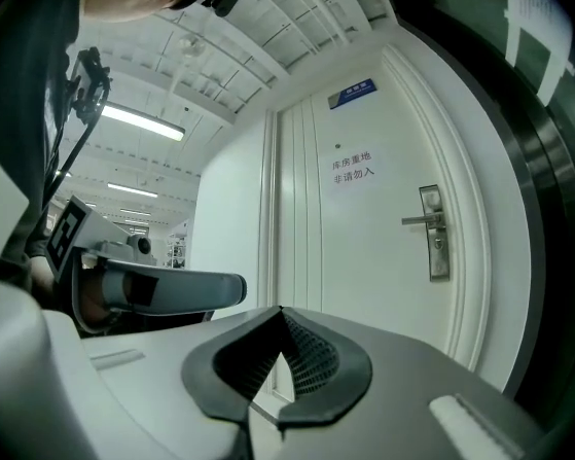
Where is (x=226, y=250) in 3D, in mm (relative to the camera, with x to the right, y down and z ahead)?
(-486, 164, 1184)

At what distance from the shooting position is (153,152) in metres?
2.066

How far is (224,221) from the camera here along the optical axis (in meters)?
1.276

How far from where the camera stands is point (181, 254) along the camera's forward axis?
13.319 ft

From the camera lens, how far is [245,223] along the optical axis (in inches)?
41.80

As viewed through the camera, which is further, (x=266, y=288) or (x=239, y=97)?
(x=239, y=97)

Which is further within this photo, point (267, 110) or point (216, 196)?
point (216, 196)

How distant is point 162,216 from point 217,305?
5627 millimetres

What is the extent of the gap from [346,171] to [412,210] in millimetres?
342

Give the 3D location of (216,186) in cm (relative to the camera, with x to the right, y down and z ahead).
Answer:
(-75.1, -46.2, 152.9)

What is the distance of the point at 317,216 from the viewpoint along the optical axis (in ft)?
2.473

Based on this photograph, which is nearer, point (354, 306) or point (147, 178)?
point (354, 306)

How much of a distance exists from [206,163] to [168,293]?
2396mm

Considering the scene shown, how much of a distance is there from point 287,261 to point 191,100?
6.251 ft

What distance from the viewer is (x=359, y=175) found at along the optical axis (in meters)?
0.639

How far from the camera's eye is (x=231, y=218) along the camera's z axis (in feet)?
3.934

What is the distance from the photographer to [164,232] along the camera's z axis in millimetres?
4608
